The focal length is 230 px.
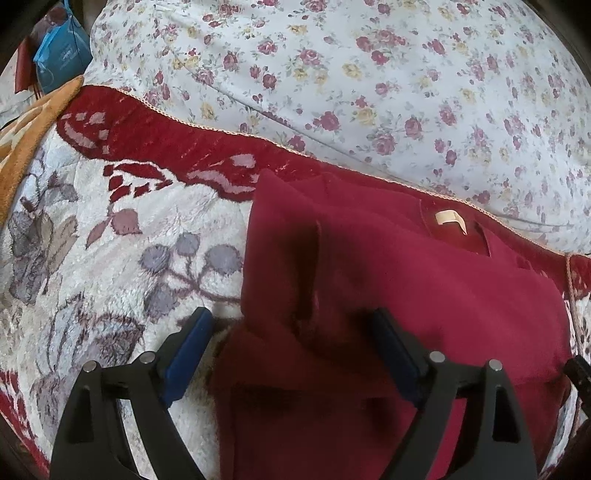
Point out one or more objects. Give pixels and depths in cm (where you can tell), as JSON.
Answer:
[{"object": "plush flower-patterned blanket", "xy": [111, 259], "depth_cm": 14.3}, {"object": "blue bag", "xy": [59, 63]}, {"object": "dark red small garment", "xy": [406, 295]}, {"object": "orange blanket", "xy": [30, 122]}]

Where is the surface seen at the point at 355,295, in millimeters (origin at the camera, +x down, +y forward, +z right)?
(24, 111, 32)

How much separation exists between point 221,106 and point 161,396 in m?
0.324

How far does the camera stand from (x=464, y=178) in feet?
0.798

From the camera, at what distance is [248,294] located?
113mm

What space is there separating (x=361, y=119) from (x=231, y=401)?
0.302 metres

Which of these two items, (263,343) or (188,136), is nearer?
(263,343)

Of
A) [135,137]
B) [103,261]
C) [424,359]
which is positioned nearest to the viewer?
[424,359]

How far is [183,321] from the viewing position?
4.68 inches

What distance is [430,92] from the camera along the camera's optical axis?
0.202m

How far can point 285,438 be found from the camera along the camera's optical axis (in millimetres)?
81

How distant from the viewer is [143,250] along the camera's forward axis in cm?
13.4

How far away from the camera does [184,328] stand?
89 mm

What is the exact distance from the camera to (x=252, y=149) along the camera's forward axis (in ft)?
0.827

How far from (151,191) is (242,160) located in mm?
104

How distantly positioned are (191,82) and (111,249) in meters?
0.259

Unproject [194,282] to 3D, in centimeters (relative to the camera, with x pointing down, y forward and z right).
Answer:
(2.3, 13.6, -6.3)
